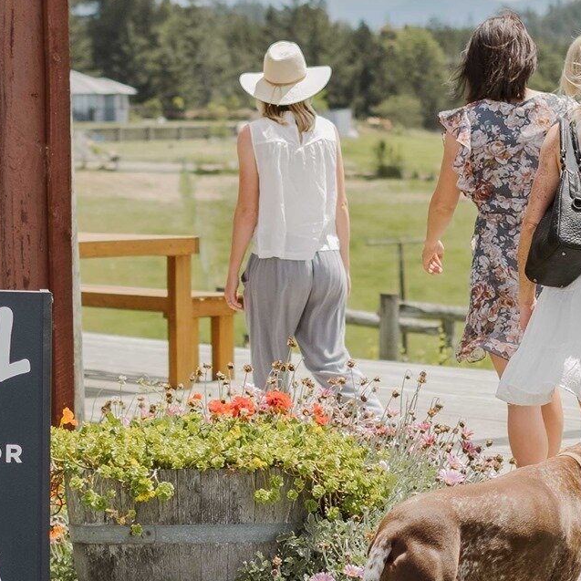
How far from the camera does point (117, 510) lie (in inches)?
215

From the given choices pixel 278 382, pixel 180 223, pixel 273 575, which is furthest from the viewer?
pixel 180 223

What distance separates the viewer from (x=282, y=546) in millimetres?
5486

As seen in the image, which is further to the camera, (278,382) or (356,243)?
(356,243)

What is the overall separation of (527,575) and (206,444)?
1490 millimetres

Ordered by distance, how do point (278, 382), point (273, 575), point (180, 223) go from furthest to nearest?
point (180, 223), point (278, 382), point (273, 575)

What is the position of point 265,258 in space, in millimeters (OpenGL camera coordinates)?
(-104, 136, -7271)

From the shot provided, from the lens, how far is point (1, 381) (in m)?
4.51

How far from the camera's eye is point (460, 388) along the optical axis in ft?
34.8

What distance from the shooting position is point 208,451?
5.41 m

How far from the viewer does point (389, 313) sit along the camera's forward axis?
628 inches

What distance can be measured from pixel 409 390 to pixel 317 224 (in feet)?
12.6

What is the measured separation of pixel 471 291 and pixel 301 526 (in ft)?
4.74

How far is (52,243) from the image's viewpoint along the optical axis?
602cm

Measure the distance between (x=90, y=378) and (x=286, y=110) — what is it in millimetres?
4342

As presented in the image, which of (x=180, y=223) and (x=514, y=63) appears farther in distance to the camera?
(x=180, y=223)

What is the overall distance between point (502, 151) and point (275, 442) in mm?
1468

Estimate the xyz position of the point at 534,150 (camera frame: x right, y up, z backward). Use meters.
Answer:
(0.89, 0.51, -6.19)

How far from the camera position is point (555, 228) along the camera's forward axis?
210 inches

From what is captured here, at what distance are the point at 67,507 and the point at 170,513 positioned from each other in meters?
0.38

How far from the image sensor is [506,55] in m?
6.15

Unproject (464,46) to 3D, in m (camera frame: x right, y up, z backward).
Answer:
(0.66, 0.92, -6.41)

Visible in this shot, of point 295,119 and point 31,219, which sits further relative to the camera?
point 295,119
